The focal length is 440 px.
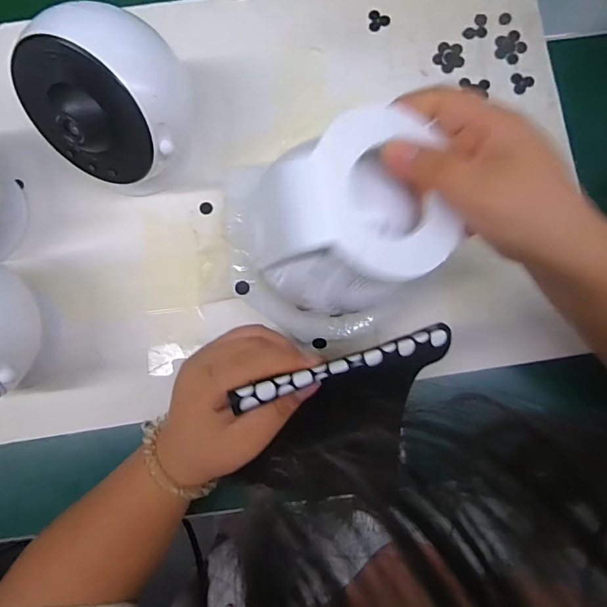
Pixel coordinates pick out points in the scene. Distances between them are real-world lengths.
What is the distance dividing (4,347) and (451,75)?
1.299 ft

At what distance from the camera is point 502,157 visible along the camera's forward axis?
21.1 centimetres

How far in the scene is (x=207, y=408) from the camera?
23.4 cm

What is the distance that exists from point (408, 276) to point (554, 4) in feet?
1.629

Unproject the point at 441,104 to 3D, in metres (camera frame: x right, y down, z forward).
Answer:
(0.069, -0.099, 0.220)

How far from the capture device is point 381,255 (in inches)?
8.28

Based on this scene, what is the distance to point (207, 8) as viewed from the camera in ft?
1.226

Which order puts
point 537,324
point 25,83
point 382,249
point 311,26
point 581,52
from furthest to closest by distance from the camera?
point 581,52, point 311,26, point 537,324, point 25,83, point 382,249

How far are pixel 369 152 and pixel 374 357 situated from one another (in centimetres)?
10.3

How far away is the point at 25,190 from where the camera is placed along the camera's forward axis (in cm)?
36.3

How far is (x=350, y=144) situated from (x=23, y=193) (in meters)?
0.296

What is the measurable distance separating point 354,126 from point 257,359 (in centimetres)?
12.5

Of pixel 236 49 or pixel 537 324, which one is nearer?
pixel 537 324

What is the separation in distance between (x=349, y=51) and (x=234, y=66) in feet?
0.325

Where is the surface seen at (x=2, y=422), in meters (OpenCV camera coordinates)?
(-0.234, 0.093, 0.343)

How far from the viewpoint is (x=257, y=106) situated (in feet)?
1.243

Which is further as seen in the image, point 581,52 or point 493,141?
point 581,52

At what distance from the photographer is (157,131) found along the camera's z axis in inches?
10.96

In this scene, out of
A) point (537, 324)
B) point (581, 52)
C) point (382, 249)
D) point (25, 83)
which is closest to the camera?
point (382, 249)

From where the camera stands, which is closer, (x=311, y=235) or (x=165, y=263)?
(x=311, y=235)

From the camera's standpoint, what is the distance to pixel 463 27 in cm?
37.8

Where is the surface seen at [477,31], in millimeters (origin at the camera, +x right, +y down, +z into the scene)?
(149, -233, 378)

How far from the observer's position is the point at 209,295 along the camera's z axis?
0.347 metres
